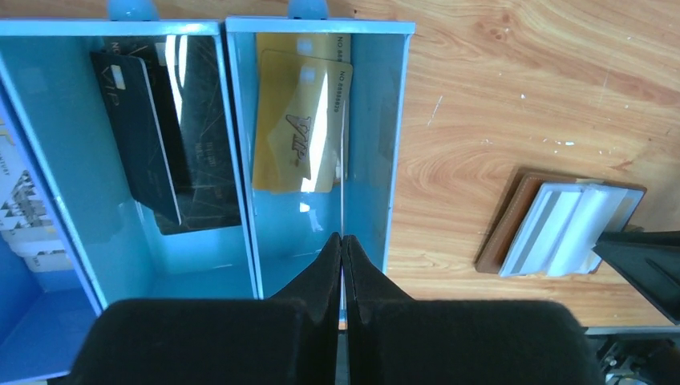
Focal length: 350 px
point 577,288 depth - 0.385 metres
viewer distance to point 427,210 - 0.283 metres
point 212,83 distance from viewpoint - 0.184 metres
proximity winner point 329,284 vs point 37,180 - point 329,284
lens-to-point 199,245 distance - 0.241 metres
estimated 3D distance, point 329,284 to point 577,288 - 0.407 metres
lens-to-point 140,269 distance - 0.214 metres
